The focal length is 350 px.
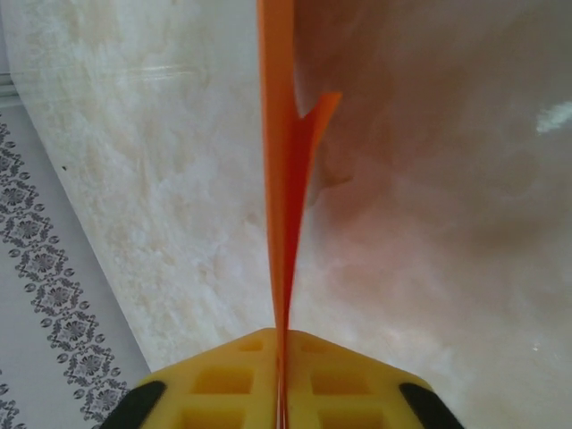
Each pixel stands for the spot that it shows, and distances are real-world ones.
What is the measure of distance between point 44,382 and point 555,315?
0.627m

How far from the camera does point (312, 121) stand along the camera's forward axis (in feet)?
0.436

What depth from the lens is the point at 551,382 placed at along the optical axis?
4.26 inches

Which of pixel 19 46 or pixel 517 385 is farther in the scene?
pixel 19 46

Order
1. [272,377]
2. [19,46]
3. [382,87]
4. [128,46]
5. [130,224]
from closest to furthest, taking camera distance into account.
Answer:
[272,377]
[382,87]
[128,46]
[130,224]
[19,46]

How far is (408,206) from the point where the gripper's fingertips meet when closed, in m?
0.065

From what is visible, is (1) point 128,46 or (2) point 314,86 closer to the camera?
(2) point 314,86

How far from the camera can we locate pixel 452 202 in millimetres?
111

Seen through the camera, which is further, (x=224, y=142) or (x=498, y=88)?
(x=224, y=142)

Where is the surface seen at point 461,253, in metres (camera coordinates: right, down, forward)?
(0.060, 0.012, 0.115)

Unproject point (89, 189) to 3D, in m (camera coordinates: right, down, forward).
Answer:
(-0.245, -0.037, 0.450)

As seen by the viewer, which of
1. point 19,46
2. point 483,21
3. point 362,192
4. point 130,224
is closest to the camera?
point 483,21

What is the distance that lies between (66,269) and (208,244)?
0.444 meters

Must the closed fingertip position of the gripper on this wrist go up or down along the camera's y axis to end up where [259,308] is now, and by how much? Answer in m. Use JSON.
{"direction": "down", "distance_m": 0.025}

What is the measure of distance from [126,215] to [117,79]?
0.154 metres

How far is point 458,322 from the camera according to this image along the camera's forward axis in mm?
125

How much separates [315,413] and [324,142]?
0.345ft

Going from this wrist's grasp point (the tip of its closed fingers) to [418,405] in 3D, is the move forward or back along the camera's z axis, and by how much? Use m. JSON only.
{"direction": "back", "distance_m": 0.037}

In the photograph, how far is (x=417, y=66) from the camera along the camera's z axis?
4.11 inches

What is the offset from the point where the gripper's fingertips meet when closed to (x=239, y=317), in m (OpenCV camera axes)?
(-0.030, 0.039, 0.163)

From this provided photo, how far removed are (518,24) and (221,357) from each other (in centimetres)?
10.4

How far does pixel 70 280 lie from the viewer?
569mm

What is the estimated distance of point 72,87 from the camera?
35.2 centimetres

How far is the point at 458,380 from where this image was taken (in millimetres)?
134

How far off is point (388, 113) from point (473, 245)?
0.051 m

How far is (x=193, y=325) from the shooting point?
340 mm

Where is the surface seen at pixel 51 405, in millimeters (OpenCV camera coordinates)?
(-332, 272, 504)
